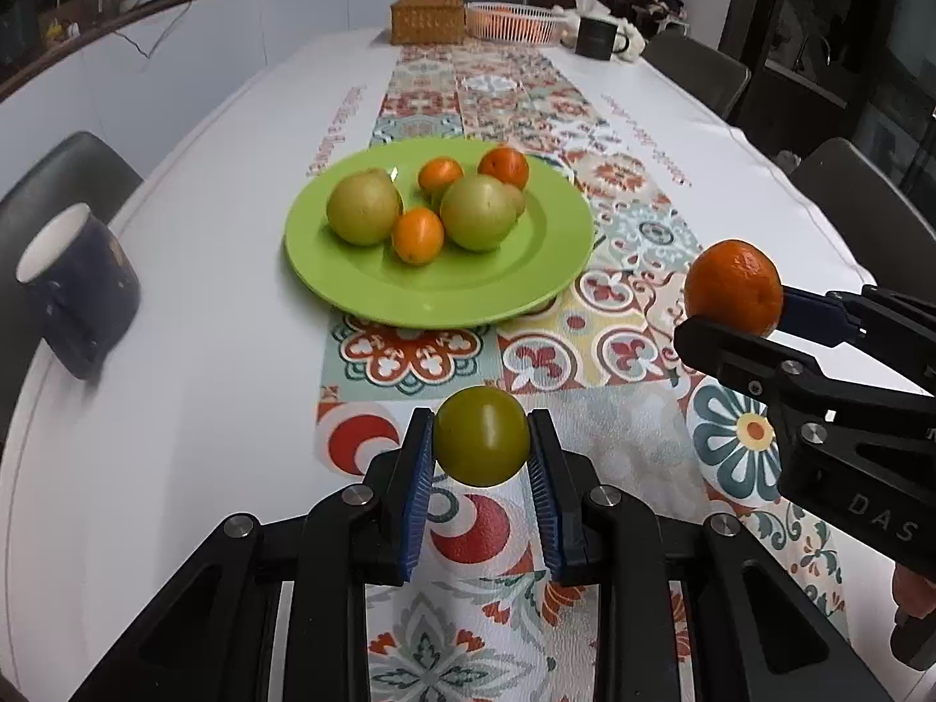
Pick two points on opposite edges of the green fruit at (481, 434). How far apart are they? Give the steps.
Actual span ~ 2.9 cm
Edges: (481, 386), (481, 486)
Span in pixels = 486 - 386 = 100 px
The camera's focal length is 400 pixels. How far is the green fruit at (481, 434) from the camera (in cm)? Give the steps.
Depth = focal length * actual span / span in pixels = 400 * 2.9 / 100 = 11.6 cm
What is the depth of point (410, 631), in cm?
12.9
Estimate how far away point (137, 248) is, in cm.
26.6
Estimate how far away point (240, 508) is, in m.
0.154
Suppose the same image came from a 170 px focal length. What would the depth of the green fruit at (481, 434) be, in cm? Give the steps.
Depth = focal length * actual span / span in pixels = 170 * 2.9 / 100 = 4.9 cm
